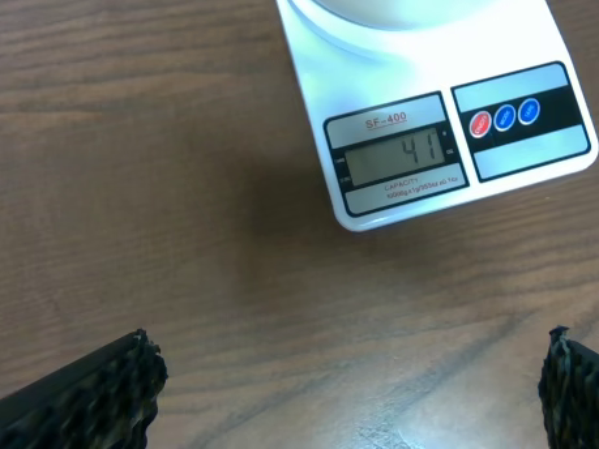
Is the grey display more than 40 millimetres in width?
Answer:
no
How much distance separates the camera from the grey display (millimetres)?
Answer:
Roughly 227 millimetres from the viewpoint.
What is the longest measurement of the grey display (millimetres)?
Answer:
I'd guess 51 millimetres.
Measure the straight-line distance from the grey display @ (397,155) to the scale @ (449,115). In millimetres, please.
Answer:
About 37 millimetres.
